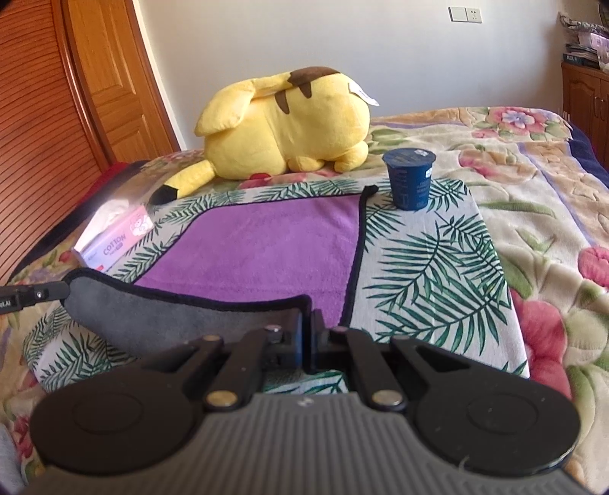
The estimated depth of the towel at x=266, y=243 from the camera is 341 mm.
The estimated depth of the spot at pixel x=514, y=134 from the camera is 511 mm.
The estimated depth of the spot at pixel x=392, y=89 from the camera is 1249 mm.
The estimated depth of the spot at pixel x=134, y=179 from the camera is 767 mm.
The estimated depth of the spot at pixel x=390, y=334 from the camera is 210 mm.
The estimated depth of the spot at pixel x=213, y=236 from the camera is 387 mm.
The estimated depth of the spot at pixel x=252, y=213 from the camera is 416 mm.
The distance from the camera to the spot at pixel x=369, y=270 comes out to 272 mm.
